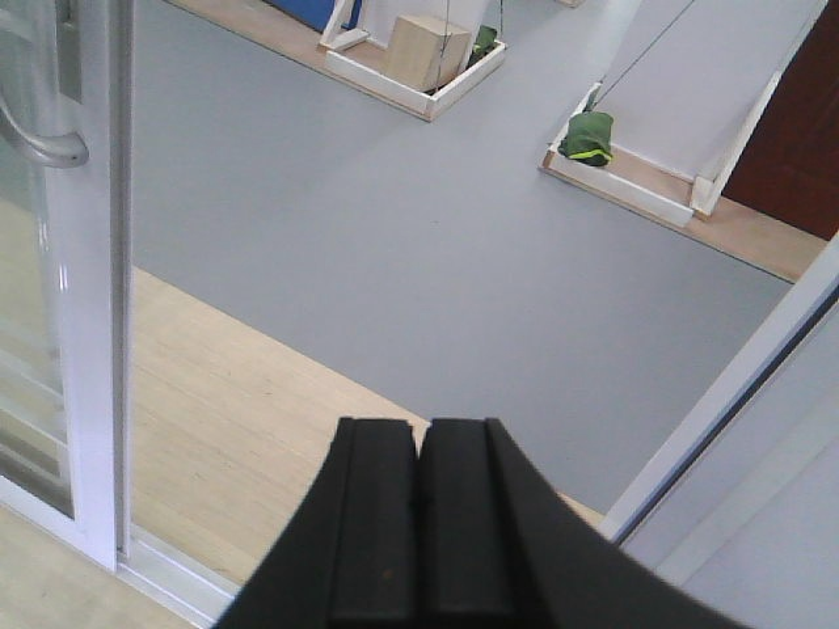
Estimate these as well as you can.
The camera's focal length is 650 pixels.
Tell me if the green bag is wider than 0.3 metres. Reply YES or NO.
NO
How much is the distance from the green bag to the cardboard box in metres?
approx. 0.78 metres
